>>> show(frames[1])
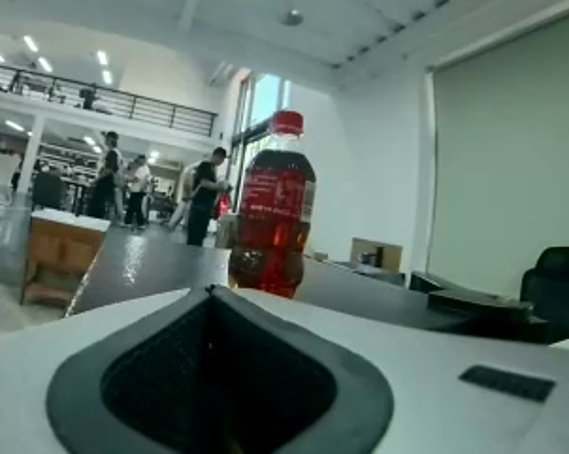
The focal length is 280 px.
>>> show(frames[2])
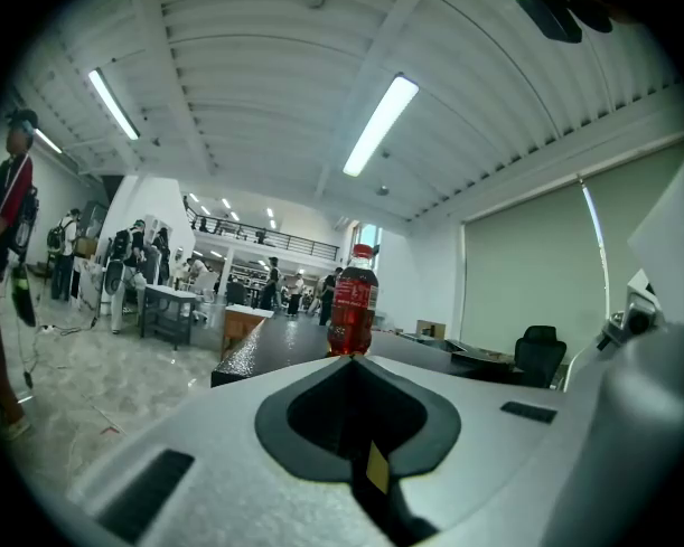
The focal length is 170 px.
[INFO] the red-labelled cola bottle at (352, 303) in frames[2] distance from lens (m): 0.22
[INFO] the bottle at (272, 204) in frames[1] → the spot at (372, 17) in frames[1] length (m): 2.73
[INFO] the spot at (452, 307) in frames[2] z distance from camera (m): 2.05
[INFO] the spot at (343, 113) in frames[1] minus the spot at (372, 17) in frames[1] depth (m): 0.88
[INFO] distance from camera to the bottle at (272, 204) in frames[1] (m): 0.23
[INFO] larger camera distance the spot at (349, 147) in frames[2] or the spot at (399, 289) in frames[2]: spot at (399, 289) in frames[2]
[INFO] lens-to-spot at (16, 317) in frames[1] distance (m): 1.52
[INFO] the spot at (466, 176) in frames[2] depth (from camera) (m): 1.72
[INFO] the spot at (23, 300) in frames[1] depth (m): 1.75
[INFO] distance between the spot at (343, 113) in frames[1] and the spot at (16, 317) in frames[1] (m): 3.55
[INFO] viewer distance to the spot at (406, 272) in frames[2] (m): 3.05
